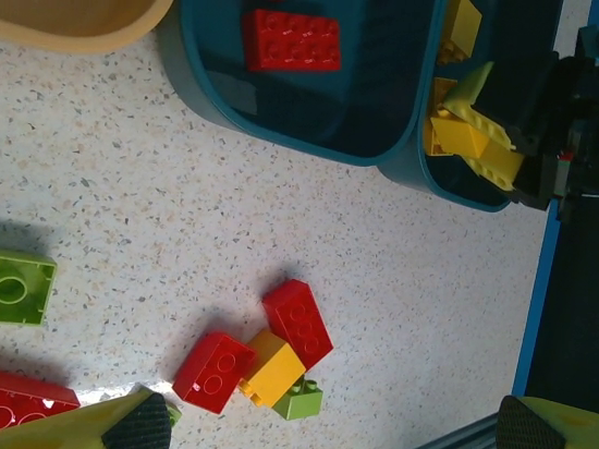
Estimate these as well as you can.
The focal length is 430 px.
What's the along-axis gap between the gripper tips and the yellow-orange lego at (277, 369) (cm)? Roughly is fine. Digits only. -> 16
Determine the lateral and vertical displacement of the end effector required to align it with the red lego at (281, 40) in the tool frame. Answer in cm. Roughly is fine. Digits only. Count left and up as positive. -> [+3, +8]
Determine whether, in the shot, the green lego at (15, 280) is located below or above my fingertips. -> above
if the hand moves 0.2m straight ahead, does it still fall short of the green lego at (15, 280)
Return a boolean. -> false
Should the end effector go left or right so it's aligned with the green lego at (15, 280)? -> left
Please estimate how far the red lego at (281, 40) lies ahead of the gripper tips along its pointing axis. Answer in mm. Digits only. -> 224
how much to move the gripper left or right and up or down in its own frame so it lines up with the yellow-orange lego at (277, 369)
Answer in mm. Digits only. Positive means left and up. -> [+38, -127]
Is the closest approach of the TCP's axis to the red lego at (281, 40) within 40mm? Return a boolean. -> false
